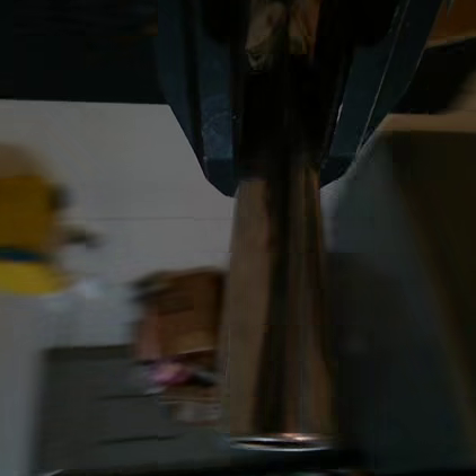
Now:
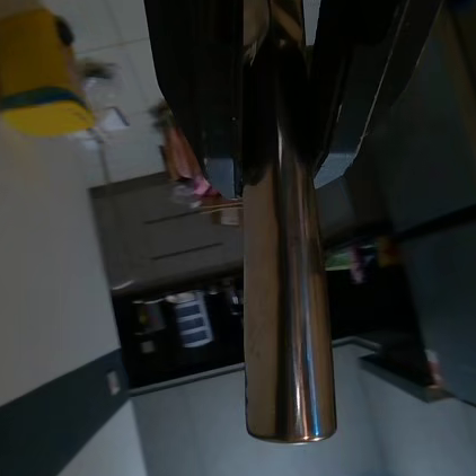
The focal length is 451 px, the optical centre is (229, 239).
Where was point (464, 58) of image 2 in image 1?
[447, 298]
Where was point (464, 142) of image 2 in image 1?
[448, 389]
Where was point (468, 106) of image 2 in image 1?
[452, 350]
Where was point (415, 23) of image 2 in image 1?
on the gripper
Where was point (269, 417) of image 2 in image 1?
on the gripper
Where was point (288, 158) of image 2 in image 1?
moved
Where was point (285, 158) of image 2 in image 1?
moved
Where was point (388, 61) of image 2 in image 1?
on the gripper
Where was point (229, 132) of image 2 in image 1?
on the gripper
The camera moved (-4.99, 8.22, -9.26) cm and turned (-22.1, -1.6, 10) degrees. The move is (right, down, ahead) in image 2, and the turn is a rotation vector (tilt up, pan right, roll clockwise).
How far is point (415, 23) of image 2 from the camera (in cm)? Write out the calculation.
Match in image 1: it moves with the camera, so can't triangulate
Depth by eye ≈ 6.3 cm
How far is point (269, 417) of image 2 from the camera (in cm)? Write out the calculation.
Match in image 1: it moves with the camera, so can't triangulate
Depth by eye ≈ 8.2 cm
